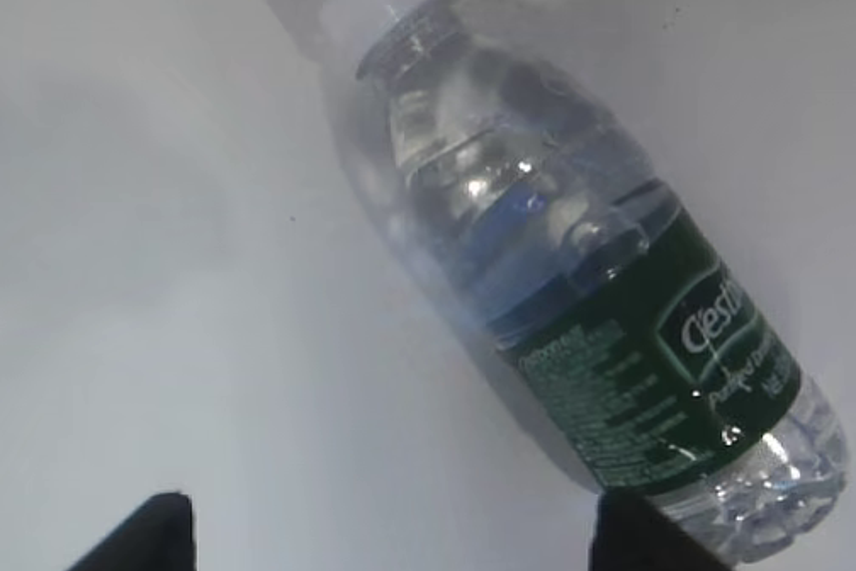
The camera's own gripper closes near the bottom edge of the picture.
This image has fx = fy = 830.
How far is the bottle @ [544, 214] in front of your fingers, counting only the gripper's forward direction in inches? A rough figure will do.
4 inches
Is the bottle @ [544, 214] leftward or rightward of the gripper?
right
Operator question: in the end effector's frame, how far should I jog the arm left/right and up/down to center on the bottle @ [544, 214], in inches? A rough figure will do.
right: 1 inch, up: 1 inch
